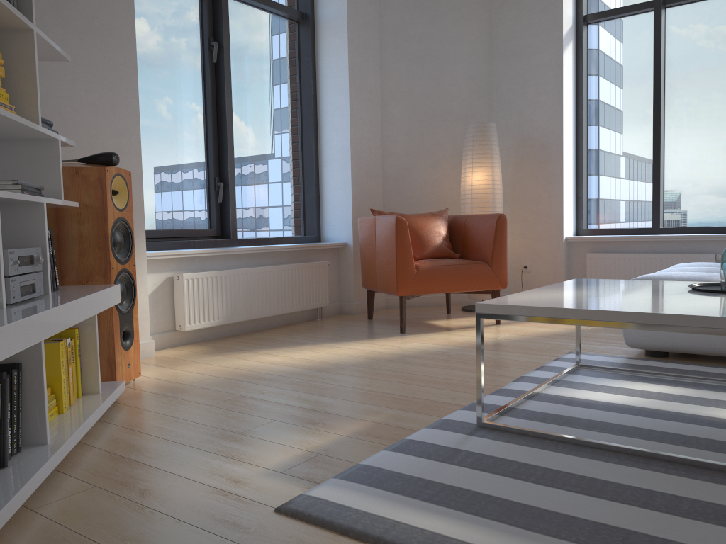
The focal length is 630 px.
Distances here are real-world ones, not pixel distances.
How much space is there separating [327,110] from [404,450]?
3.79 metres

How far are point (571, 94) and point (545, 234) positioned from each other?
1.22m

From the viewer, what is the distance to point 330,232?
5.29 meters

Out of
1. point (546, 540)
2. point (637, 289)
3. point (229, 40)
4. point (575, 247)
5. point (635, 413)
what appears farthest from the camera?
point (575, 247)

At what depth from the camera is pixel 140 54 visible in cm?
406

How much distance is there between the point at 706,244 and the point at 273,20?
379 centimetres

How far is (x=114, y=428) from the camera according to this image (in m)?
2.31

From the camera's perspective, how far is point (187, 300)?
3.89 meters

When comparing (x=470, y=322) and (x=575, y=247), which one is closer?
(x=470, y=322)

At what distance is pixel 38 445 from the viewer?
190cm

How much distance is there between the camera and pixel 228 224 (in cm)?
456

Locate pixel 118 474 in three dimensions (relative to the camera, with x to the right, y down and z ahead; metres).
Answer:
(-0.73, 0.60, 1.87)

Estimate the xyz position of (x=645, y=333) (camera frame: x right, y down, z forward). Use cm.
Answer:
(145, 31, 322)

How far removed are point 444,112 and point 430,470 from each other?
4251mm

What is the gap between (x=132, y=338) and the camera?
2961 mm

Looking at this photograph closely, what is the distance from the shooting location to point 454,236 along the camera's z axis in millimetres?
4872

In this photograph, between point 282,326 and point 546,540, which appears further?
point 282,326

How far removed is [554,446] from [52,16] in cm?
305

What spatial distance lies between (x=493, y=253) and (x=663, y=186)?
1.86m

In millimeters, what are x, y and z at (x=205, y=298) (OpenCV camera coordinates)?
(-1002, 169, 3994)

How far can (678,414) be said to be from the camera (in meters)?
2.27

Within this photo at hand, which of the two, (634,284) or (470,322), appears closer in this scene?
(634,284)

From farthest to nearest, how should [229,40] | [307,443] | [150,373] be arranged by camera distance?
1. [229,40]
2. [150,373]
3. [307,443]
